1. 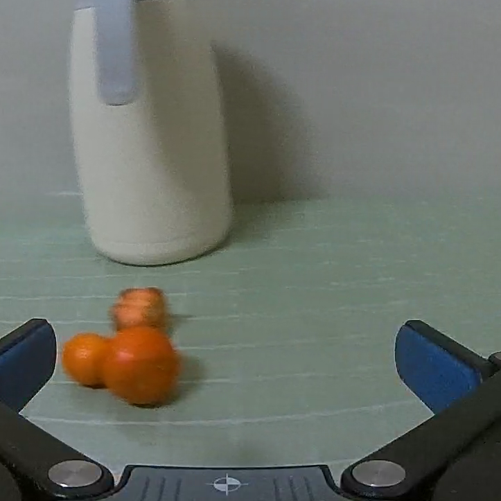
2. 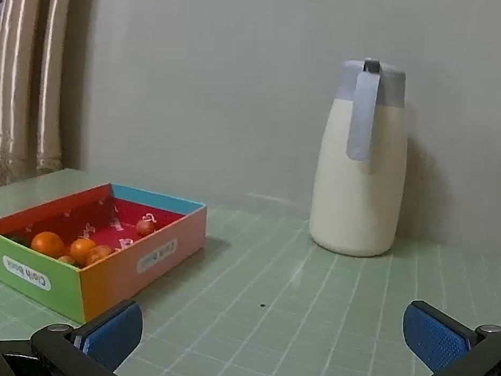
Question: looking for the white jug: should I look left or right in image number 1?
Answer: left

